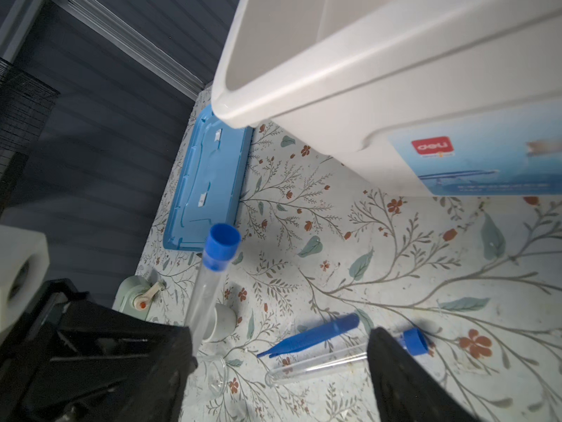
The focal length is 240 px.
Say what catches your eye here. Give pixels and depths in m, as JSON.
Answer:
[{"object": "blue tweezers", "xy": [314, 334], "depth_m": 0.220}]

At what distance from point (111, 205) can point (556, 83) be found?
76.9cm

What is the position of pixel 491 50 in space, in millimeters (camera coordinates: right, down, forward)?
(54, -38, 60)

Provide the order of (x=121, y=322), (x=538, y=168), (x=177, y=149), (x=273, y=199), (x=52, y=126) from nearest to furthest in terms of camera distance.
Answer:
(x=538, y=168), (x=121, y=322), (x=273, y=199), (x=52, y=126), (x=177, y=149)

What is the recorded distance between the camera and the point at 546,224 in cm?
14.8

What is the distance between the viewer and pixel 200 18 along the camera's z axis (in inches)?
20.40

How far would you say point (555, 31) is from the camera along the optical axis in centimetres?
5.3

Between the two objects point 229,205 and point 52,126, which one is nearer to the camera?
point 229,205

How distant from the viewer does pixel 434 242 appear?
7.32 inches

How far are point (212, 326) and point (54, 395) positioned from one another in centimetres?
19.8

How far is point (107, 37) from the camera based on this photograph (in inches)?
23.26

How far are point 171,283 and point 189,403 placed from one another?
0.203 m

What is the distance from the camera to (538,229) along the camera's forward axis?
150 mm

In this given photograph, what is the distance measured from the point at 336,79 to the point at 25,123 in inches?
28.36

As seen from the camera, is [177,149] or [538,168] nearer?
[538,168]

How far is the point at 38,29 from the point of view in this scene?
50.8 centimetres

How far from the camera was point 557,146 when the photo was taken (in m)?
0.095

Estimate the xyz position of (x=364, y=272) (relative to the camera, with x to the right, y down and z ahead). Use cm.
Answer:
(7.5, 5.2, 21.7)
